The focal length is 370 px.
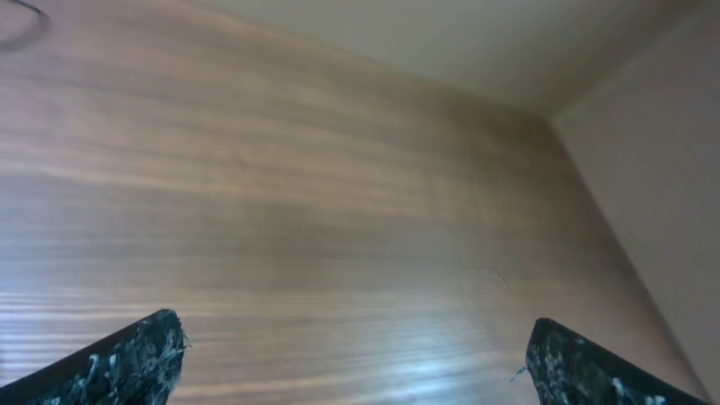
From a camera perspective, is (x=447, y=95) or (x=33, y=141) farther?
(x=447, y=95)

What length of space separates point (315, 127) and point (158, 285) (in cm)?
33.5

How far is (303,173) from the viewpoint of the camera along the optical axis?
1.750 ft

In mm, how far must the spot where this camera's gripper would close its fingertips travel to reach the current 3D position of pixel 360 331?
374

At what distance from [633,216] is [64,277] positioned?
107.9 centimetres

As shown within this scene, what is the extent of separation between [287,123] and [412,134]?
0.849 ft

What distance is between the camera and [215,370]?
355 mm

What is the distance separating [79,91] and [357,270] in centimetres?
40.7

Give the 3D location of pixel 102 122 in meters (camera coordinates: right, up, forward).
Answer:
(-0.307, 0.097, 0.431)

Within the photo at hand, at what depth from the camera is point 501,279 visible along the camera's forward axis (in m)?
0.620

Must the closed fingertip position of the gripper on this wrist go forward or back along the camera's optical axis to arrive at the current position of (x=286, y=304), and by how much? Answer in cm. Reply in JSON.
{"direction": "forward", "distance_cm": 32.7}

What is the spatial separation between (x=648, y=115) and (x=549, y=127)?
23.3 cm

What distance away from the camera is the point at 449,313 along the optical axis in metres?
0.530

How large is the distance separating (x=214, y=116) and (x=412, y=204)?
33.2 centimetres

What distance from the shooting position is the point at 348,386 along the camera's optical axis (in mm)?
408

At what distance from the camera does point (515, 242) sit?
69.4cm

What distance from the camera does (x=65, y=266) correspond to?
0.341 metres

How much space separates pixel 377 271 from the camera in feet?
1.662

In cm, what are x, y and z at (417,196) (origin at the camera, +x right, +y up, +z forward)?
(9.8, 1.3, 62.7)

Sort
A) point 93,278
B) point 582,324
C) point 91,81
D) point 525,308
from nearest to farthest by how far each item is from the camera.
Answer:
point 93,278 < point 91,81 < point 525,308 < point 582,324

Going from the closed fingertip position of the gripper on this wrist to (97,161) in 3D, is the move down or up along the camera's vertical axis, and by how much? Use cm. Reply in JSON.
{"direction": "up", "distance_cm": 8.1}

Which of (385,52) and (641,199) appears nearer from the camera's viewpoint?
(385,52)

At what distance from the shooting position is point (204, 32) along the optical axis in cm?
58.7

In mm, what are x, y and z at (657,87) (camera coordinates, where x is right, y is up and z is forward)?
(699, 274, 850)

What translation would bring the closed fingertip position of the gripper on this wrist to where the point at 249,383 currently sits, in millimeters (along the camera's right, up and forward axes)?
(-111, -146, 268)

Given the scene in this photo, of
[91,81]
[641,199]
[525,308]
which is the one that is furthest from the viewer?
[641,199]

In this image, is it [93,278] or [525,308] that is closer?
[93,278]
